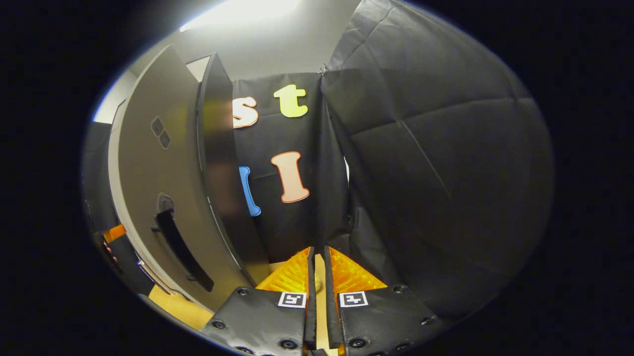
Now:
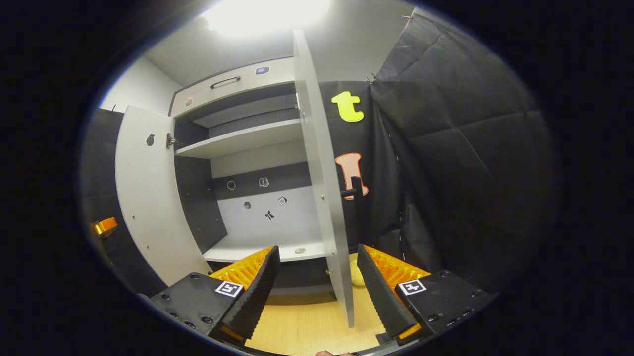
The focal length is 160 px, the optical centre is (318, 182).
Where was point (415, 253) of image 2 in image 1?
[368, 261]
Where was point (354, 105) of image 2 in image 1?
[299, 98]
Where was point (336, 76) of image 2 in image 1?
[285, 69]
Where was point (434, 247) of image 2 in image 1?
[386, 255]
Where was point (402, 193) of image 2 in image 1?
[350, 195]
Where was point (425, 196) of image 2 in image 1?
[371, 201]
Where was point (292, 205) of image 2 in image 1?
hidden
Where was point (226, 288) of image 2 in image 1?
on the gripper
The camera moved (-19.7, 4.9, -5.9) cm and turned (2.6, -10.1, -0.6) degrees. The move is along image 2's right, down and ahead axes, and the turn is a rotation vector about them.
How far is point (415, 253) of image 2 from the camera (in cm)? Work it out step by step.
Same point in image 1: (368, 261)
Lens distortion: too large to triangulate
Depth ≈ 80.7 cm
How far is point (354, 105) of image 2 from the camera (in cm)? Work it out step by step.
Same point in image 1: (299, 98)
Lens distortion: too large to triangulate
Depth ≈ 92.7 cm
